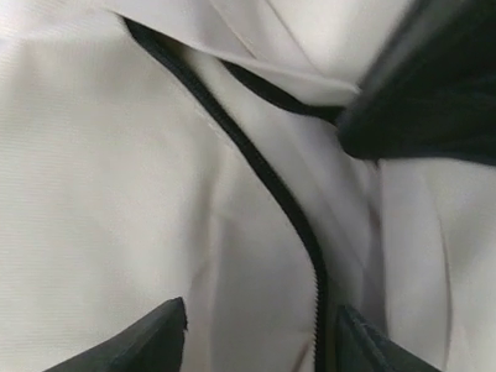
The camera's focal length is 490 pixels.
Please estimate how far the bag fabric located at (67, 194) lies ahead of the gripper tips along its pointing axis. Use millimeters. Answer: 23 millimeters
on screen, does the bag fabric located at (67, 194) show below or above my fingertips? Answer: above
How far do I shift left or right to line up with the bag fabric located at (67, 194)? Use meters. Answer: 0.06 meters to the left
